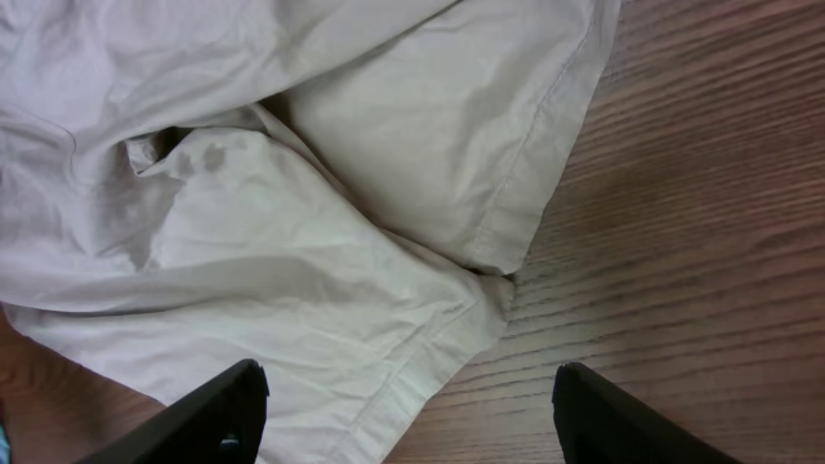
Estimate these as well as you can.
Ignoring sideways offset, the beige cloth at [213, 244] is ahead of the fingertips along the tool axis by 17.6 cm.
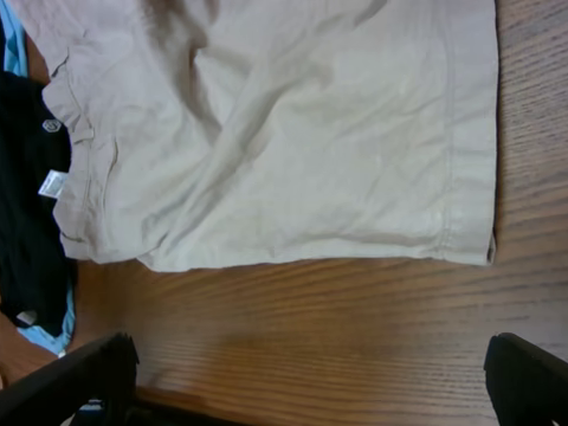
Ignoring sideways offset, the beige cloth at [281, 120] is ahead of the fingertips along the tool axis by 25.2 cm.
